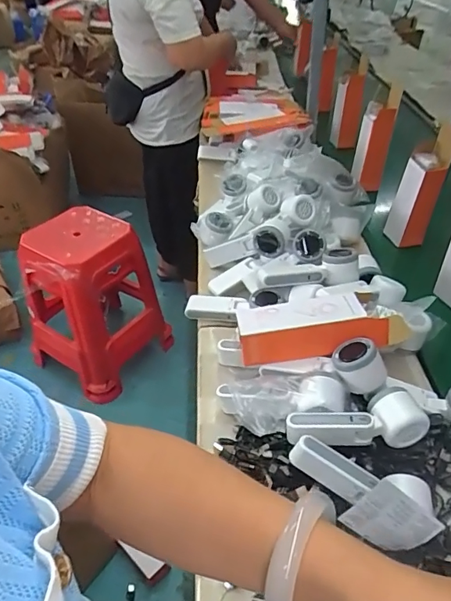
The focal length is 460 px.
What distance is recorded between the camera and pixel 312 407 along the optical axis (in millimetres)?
566

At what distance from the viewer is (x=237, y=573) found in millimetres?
274

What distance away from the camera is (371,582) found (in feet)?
0.74

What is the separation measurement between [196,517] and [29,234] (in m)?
1.21

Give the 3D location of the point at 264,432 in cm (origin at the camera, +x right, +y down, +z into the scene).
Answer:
(4.7, 15.9, 56.0)

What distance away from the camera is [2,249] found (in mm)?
2060

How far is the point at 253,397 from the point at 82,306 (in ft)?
2.82

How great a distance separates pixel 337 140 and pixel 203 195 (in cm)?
40.5

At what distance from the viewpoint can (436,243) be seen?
4.741 feet

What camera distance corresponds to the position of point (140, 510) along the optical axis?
11.54 inches

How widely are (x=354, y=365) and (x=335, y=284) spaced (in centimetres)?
19.4

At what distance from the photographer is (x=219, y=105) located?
48.46 inches

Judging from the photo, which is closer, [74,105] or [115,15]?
[115,15]

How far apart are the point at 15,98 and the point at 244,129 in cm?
138.7

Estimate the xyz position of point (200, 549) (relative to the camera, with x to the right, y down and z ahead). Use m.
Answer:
(-0.015, 0.153, 0.284)

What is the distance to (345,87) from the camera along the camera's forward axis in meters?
1.16

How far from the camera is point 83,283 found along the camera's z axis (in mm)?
1281

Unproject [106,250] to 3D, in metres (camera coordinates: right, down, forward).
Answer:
(-0.345, -0.144, 1.345)

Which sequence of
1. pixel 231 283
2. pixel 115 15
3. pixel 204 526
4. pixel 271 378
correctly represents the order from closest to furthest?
pixel 204 526 < pixel 271 378 < pixel 231 283 < pixel 115 15

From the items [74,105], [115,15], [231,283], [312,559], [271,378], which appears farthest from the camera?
[74,105]

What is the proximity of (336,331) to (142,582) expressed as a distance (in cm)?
88.1

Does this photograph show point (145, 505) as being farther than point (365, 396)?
No
